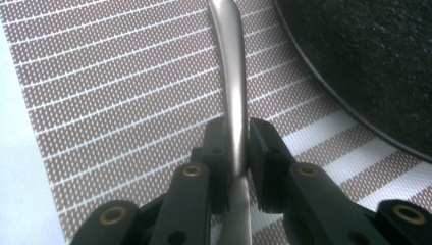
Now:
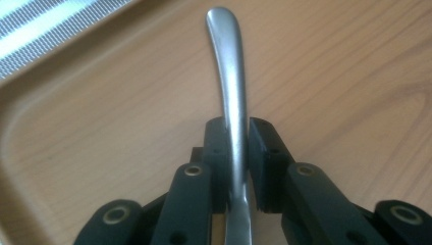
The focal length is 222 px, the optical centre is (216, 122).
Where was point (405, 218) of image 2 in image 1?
on the gripper
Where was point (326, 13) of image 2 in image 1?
out of view
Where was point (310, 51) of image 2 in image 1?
out of view
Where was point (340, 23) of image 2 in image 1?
out of view
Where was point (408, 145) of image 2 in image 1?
out of view
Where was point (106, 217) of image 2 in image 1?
on the gripper
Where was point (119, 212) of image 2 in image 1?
on the gripper
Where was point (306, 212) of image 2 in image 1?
on the gripper
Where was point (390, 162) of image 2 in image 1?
out of view
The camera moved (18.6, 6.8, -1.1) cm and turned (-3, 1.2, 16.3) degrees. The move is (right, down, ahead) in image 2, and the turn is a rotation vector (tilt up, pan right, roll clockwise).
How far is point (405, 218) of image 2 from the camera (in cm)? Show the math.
Same point in image 1: it moves with the camera, so can't triangulate
Depth ≈ 5.4 cm
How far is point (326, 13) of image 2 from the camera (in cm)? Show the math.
Same point in image 1: out of view, so can't triangulate
Depth ≈ 13.8 cm
